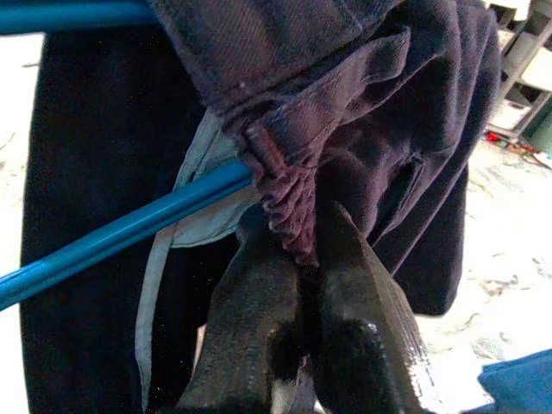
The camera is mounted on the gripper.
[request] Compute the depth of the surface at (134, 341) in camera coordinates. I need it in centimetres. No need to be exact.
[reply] 14 cm.
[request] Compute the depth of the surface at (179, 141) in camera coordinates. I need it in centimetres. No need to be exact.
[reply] 11 cm.
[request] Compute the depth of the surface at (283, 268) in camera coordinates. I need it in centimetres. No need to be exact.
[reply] 6 cm.
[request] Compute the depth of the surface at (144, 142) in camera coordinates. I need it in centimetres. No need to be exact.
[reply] 11 cm.
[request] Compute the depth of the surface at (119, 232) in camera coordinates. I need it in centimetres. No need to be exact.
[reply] 10 cm.
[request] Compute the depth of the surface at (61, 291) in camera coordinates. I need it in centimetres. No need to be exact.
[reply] 12 cm.
